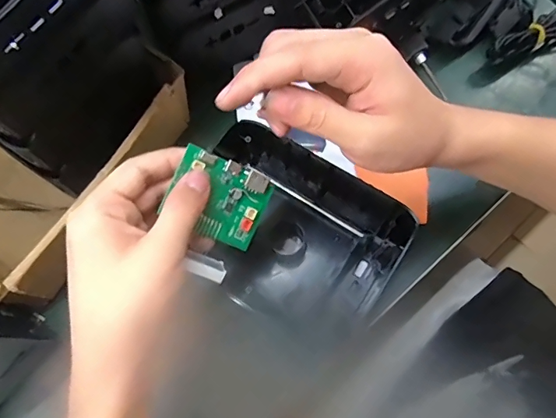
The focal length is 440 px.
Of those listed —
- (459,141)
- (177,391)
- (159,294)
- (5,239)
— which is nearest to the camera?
(159,294)

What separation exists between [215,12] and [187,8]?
0.080 ft

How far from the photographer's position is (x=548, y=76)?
426 millimetres

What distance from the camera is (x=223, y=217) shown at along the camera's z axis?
0.861ft

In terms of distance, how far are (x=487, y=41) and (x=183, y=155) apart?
0.327 meters

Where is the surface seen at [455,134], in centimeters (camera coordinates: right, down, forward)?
(9.8, -4.1, 24.2)

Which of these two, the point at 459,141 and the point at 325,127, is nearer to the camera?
the point at 325,127

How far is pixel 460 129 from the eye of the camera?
0.244m

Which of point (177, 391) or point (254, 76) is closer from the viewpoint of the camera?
point (254, 76)

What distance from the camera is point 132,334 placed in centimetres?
21.3

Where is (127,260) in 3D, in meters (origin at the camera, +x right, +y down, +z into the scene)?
(-0.074, 0.026, 0.216)

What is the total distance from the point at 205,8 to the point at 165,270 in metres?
0.223

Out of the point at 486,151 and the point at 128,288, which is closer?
the point at 128,288

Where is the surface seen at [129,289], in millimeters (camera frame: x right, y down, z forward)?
(-72, 39, 214)

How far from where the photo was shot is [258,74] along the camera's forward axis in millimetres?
199

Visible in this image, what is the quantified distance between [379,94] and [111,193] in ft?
0.478

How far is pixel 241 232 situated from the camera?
0.266 meters

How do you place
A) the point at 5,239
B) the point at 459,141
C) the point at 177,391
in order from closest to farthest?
the point at 459,141, the point at 5,239, the point at 177,391

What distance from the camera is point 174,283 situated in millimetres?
226

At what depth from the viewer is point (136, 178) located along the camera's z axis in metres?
0.240

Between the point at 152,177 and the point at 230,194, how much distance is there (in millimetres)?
46

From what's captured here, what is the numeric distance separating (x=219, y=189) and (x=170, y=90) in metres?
0.123

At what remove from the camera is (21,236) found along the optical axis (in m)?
0.369
